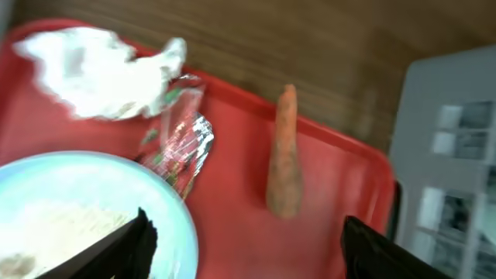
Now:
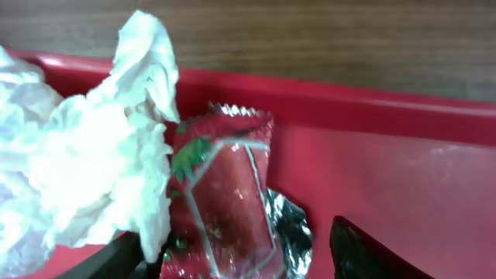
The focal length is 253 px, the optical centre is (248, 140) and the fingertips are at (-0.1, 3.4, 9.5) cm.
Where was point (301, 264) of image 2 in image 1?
[204, 153]
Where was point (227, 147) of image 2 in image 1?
[186, 91]
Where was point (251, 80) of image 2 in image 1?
[204, 73]
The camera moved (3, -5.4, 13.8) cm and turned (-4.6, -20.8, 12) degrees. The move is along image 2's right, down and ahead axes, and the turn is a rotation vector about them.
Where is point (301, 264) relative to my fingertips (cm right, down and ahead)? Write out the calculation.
In image 1: (204, 153)
Lens distortion: small
Without the rotation = (204, 153) rotated by (4.6, 20.8, -12) degrees = (298, 132)
Disparity in y = 132 - 264 = -132 px
Pixels from centre = 132 - 140 = -8 px
Depth = (focal length × move down - pixels from centre × move ahead) / disparity = (253 × (-5.4) - (-8) × 13.8) / (-132) = (-1366.2 - (-110.4)) / (-132) = -1255.8 / (-132) = 9.5 cm
Right of the camera = (x - centre x) × depth / focal length = (301 - 248) × 9.5 / 253 = 2.0 cm
Down from the camera = (y - centre y) × depth / focal length = (264 - 140) × 9.5 / 253 = 4.7 cm
Offset = (right, down, depth) - fingertips = (2.0, 4.7, 9.5) - (-0.1, 3.4, 9.5) = (2.1, 1.3, 0.0) cm
Between the fingers? maybe
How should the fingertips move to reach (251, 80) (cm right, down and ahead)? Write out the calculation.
In image 1: (204, 73)
Lens distortion: small, but the shift is too small to rely on once the turn is undone
Depth by eye ≈ 8.8 cm
Right of the camera = (x - centre x) × depth / focal length = (251 - 248) × 8.8 / 253 = 0.1 cm
Down from the camera = (y - centre y) × depth / focal length = (80 - 140) × 8.8 / 253 = -2.1 cm
Offset = (right, down, depth) - fingertips = (0.1, -2.1, 8.8) - (-0.1, 3.4, 9.5) = (0.2, -5.5, -0.7) cm
Between the fingers? no
